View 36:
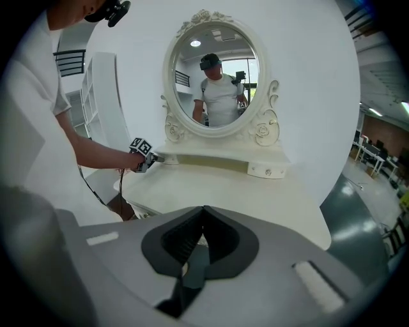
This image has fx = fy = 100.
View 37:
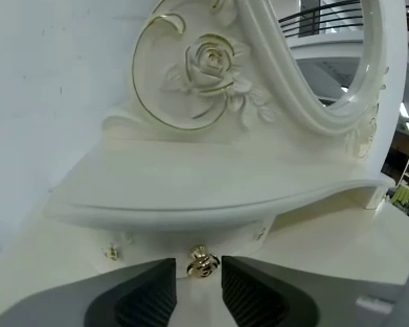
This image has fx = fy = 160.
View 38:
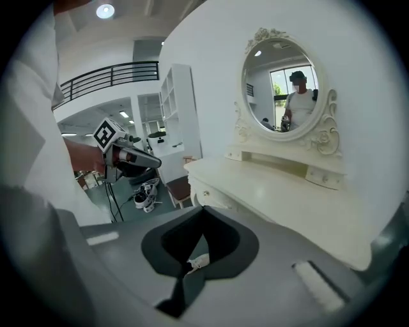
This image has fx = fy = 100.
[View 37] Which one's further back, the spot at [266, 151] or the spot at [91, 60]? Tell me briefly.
It's the spot at [266, 151].
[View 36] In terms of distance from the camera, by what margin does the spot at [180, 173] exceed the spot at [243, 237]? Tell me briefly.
Approximately 46.3 centimetres.
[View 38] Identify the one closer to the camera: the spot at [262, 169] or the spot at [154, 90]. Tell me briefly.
The spot at [262, 169] is in front.
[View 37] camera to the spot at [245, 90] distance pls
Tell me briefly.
Around 20.6 centimetres.
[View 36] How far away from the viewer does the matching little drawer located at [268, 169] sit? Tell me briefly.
37.7 centimetres, roughly.
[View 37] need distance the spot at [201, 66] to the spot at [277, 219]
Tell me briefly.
About 23.8 centimetres, straight-line.
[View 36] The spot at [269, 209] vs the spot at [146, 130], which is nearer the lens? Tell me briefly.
Pretty sure it's the spot at [269, 209].
